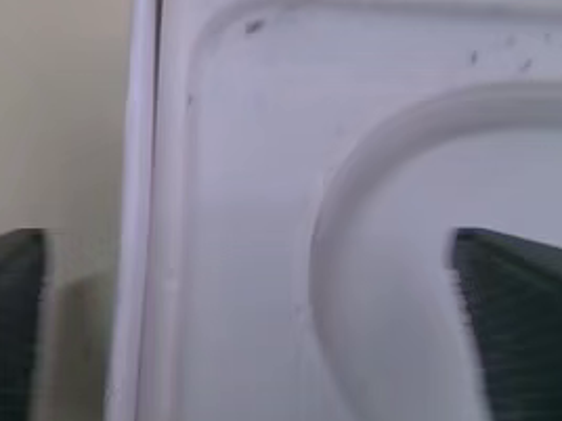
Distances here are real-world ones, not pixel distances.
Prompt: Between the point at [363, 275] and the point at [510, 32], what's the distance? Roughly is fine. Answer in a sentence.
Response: The straight-line distance between the point at [363, 275] and the point at [510, 32] is 4 cm.

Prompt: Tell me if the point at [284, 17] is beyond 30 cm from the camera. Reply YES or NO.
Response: NO

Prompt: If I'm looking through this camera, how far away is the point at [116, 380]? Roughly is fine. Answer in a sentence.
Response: From where the picture was taken, the point at [116, 380] is about 10 cm away.

